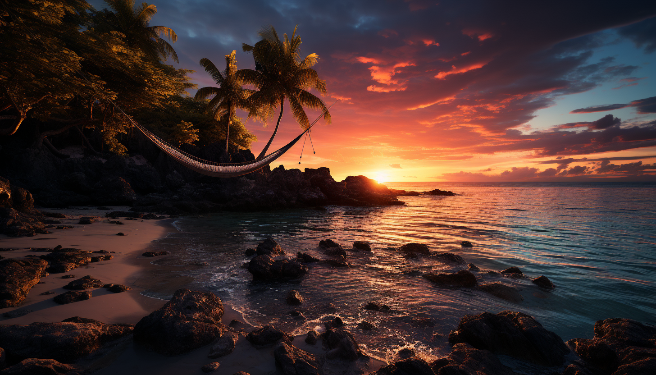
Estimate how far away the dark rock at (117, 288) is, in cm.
409.4
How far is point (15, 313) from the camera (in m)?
3.025
